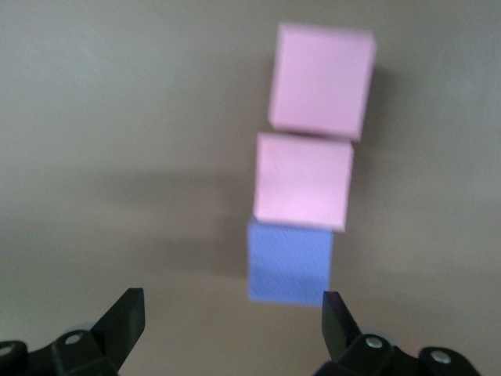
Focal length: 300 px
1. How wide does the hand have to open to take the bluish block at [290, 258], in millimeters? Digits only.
58
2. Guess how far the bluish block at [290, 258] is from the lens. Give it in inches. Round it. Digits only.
9
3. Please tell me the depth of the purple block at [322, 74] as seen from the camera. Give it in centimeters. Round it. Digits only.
19
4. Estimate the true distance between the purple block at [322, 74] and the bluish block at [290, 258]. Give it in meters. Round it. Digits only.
0.13
